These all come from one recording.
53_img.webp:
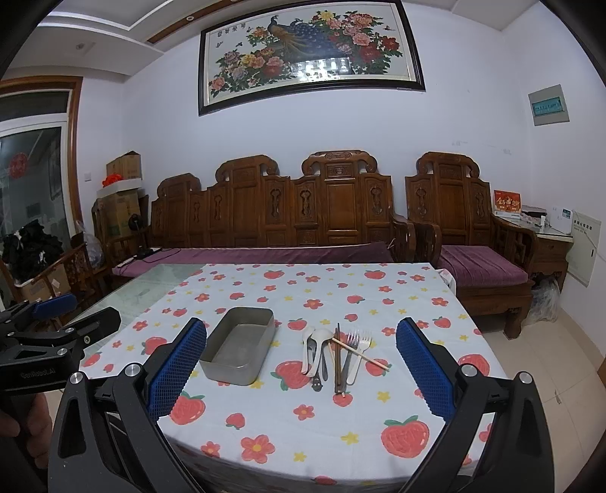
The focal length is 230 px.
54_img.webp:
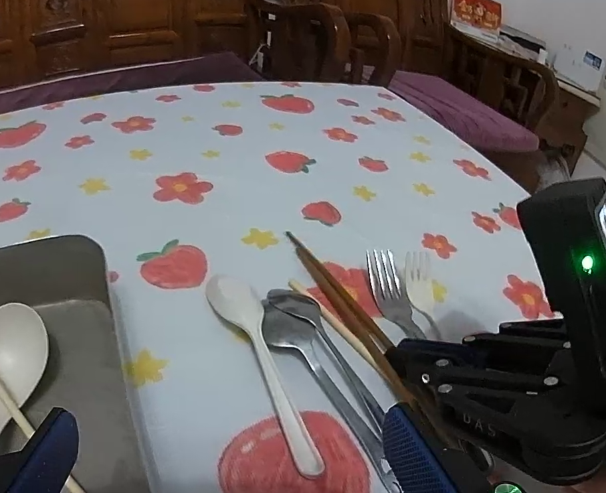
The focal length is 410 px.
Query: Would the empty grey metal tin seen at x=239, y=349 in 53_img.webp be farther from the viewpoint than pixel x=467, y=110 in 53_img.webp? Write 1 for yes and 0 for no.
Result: 0
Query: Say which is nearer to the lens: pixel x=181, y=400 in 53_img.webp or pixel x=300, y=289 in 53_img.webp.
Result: pixel x=181, y=400 in 53_img.webp
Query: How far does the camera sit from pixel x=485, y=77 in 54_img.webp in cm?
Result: 131 cm
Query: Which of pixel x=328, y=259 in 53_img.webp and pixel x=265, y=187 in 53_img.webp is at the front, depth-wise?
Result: pixel x=328, y=259 in 53_img.webp
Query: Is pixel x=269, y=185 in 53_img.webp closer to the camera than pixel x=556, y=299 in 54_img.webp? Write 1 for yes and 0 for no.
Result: 0
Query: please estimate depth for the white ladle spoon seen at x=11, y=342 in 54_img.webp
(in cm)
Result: 18 cm
